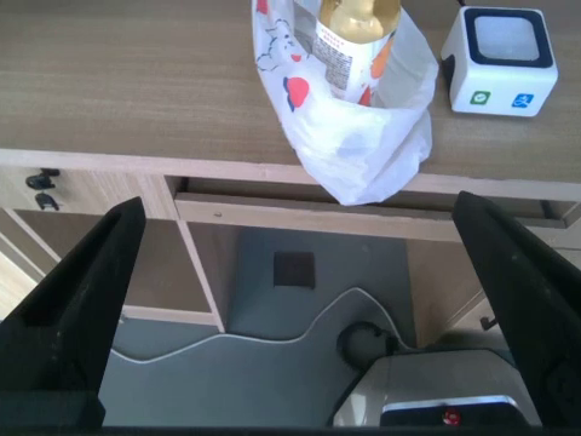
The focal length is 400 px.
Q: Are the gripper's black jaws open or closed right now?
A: The gripper is open, with its two black jaws spread wide apart.
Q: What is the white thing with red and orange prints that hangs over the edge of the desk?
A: It's a white plastic bag with a bottle sticking out of it.
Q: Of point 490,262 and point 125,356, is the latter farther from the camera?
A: Yes.
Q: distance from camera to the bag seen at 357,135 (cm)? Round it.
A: In this image, the depth of the bag seen at 357,135 is roughly 33 centimeters.
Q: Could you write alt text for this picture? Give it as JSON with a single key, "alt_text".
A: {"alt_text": "View between two black gripper jaws of a wooden desk holding a white plastic bag with a bottle in it and a small white device, with a cable on the grey floor below."}
